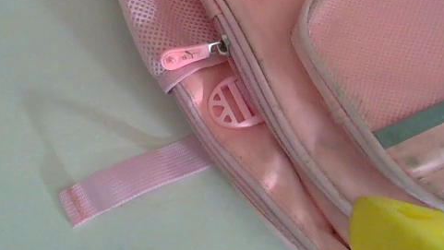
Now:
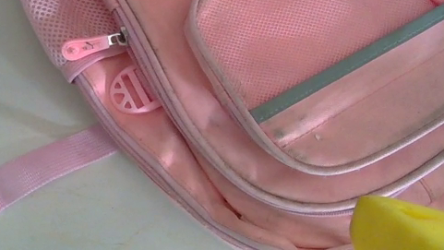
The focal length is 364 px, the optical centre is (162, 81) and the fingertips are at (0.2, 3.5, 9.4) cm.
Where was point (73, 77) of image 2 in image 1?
[170, 86]
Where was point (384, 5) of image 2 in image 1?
out of view
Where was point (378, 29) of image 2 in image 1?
out of view
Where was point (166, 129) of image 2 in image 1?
[270, 148]
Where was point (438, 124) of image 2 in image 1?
out of view
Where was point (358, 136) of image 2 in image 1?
out of view
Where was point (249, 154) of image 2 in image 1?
[369, 184]
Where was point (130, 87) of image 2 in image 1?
[230, 99]
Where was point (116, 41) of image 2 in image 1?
[217, 51]
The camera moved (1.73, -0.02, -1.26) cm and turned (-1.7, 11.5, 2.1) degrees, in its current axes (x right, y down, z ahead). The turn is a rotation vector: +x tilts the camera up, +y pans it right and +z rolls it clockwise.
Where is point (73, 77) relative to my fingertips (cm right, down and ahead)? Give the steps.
Match in image 1: (170, 86)
Lens distortion: small
With the camera's turn undone = (170, 86) rotated by (1.7, -11.5, -2.1) degrees = (96, 76)
Parallax in x = 96 - 73 = 23 px
Pixels from centre = 96 - 162 = -66 px
Depth = (focal length × move right - pixels from centre × move ahead) / parallax = (364 × 1.73 - (-66) × (-1.26)) / 23 = (629.72 - 83.16) / 23 = 546.56 / 23 = 23.8 cm
Right of the camera = (x - centre x) × depth / focal length = (73 - 162) × 23.8 / 364 = -5.8 cm
Down from the camera = (y - centre y) × depth / focal length = (77 - 81) × 23.8 / 364 = -0.3 cm
Offset = (right, down, depth) - fingertips = (-5.8, -0.3, 23.8) - (0.2, 3.5, 9.4) = (-6.0, -3.8, 14.4) cm
Between the fingers? no
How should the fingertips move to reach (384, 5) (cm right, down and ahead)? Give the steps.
Match in image 1: out of view, so can't triangulate
Depth by eye ≈ 23.4 cm
Right of the camera ≈ 14.5 cm
Down from the camera ≈ -4.9 cm
Offset = (right, down, depth) - fingertips = (14.5, -4.9, 23.4) - (0.2, 3.5, 9.4) = (14.3, -8.4, 14.0) cm
Between the fingers? no
